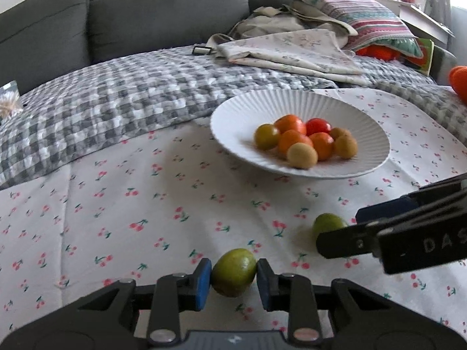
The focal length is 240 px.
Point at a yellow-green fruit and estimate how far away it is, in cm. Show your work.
Position in the image: (233, 274)
Edge pixels: (217, 292), (250, 252)
Span in the image = √((250 − 217)² + (292 − 252)²) = 52 px
Physical span ≈ 3.2 cm
Distance from the camera = focal length × physical span / span in the image = 240 × 3.2 / 52 = 14.8 cm
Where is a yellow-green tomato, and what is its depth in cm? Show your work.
Position in the image: (267, 135)
Edge pixels: (263, 150), (269, 123)
Span in the image = √((269 − 263)² + (150 − 123)²) = 28 px
Physical span ≈ 3.0 cm
Distance from the camera = focal length × physical span / span in the image = 240 × 3.0 / 28 = 25.7 cm
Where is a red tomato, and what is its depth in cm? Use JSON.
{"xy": [314, 125], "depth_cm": 27.1}
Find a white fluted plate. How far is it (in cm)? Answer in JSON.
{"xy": [234, 122], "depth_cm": 28.6}
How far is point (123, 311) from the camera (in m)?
0.072
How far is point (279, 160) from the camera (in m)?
0.247
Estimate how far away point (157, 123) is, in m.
0.318
